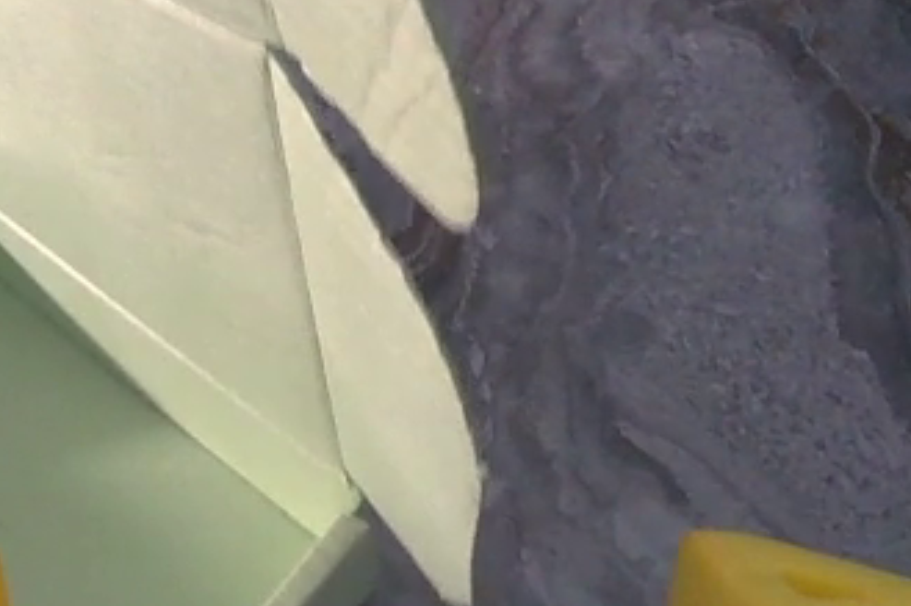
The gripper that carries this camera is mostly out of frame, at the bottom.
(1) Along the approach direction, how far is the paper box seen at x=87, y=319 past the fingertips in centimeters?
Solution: Along where the gripper points, the separation between its tips and the paper box seen at x=87, y=319 is 13.2 centimeters.
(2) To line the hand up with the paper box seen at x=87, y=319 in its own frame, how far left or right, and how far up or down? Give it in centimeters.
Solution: To center the paper box seen at x=87, y=319 on the tool axis, the gripper moves 5.3 centimeters left and 5.6 centimeters down.
